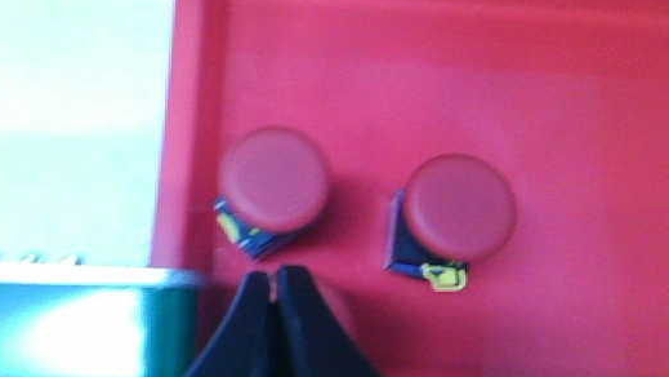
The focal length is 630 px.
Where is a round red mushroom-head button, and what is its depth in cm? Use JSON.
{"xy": [459, 200], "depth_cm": 21.9}
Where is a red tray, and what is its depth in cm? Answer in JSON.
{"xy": [407, 39], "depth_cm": 32.1}
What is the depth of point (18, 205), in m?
0.287
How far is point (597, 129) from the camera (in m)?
0.313
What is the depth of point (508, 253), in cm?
29.2
